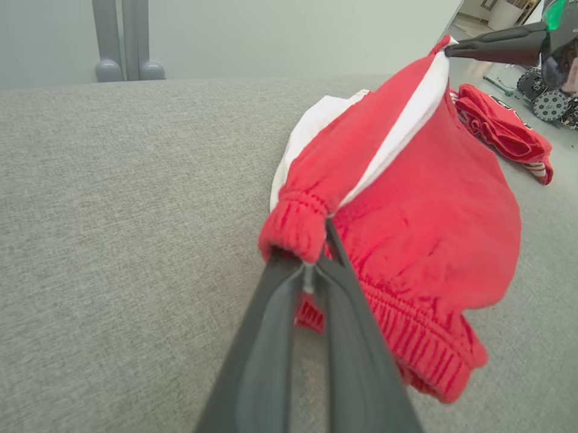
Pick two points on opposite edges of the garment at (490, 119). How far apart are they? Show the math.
Real size: about 15.2 cm
Endpoints: (456, 95), (548, 161)
Size in pixels = sqrt((548 - 456)^2 + (161 - 95)^2) = 113 px
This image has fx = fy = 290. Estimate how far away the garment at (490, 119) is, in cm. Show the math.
Distance from the camera = focal length * real size / size in pixels = 290 * 15.2 / 113 = 39.0 cm
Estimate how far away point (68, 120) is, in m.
0.204
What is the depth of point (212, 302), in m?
0.147
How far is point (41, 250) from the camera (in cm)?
13.8
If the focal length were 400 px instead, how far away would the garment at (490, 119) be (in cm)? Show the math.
Distance from the camera = focal length * real size / size in pixels = 400 * 15.2 / 113 = 53.8 cm
